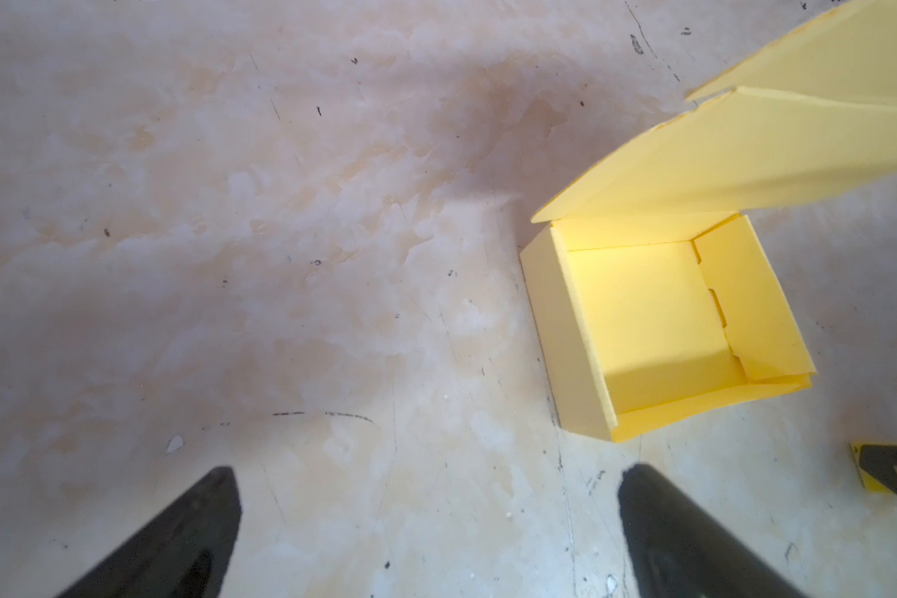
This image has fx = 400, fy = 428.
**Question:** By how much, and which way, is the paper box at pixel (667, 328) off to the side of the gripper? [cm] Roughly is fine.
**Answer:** 16 right

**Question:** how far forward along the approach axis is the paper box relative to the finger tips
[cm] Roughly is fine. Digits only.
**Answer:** 16

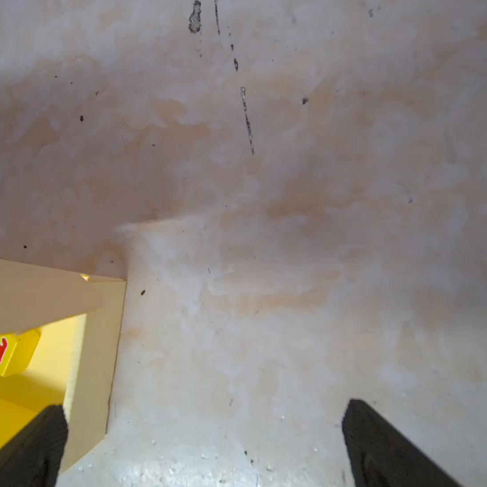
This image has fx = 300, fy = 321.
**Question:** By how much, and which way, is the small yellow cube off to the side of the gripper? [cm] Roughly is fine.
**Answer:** 14 left

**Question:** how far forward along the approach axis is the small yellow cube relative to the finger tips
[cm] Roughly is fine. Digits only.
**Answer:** 10

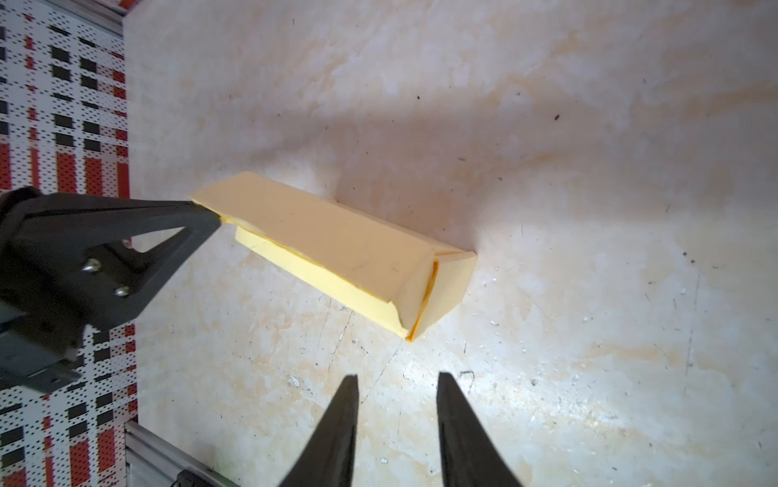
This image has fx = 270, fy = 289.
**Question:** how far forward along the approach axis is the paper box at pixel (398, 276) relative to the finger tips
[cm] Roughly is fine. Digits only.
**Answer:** 3

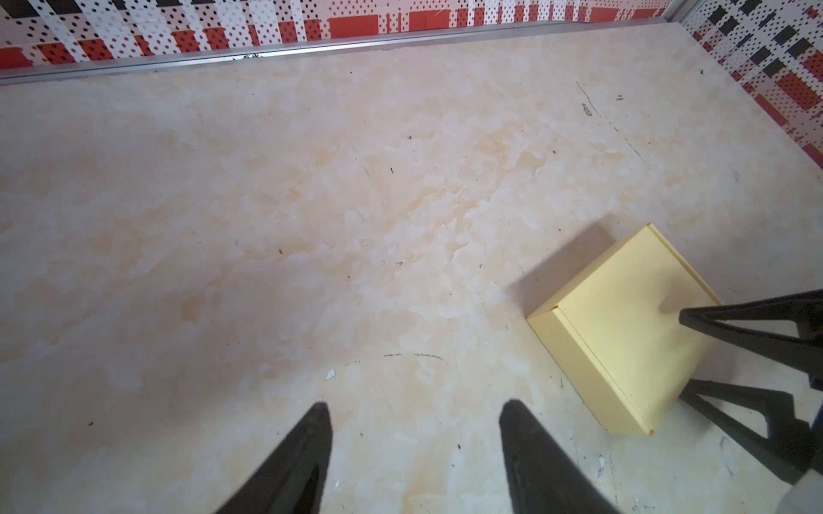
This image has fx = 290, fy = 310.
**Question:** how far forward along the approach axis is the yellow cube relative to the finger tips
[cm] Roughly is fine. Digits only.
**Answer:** 12

